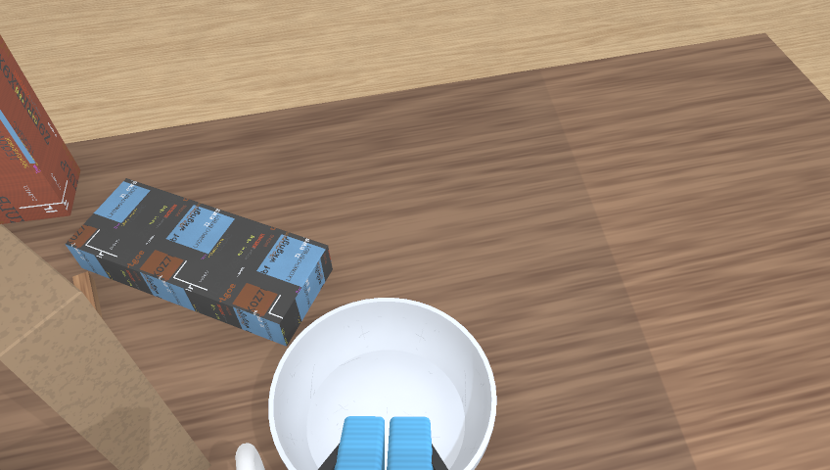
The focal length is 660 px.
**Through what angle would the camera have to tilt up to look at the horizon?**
52°

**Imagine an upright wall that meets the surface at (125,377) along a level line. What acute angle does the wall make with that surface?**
0°

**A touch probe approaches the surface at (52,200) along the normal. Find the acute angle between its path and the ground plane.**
0°

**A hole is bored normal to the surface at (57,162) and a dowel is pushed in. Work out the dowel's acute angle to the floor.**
0°

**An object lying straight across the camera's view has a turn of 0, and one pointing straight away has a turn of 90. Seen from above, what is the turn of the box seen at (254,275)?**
22°

